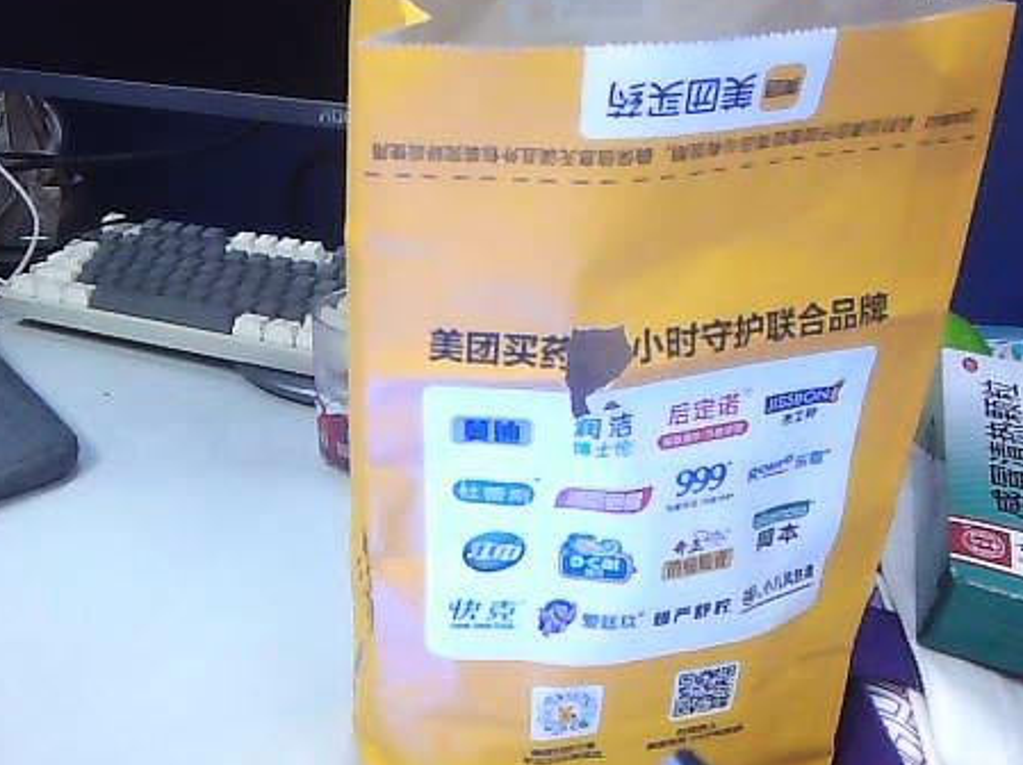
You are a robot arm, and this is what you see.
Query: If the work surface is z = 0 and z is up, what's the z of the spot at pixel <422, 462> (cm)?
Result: ~17.5cm
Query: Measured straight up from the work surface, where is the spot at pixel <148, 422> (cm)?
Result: ~0.0cm
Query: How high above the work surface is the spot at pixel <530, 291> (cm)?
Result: ~22.3cm
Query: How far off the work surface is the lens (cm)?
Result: ~31.1cm
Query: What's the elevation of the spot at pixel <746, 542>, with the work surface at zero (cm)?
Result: ~14.7cm
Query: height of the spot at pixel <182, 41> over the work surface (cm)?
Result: ~21.1cm
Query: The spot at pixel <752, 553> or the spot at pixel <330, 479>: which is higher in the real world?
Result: the spot at pixel <752, 553>
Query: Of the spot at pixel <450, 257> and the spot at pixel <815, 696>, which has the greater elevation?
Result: the spot at pixel <450, 257>
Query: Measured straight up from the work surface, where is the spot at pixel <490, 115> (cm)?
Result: ~26.4cm
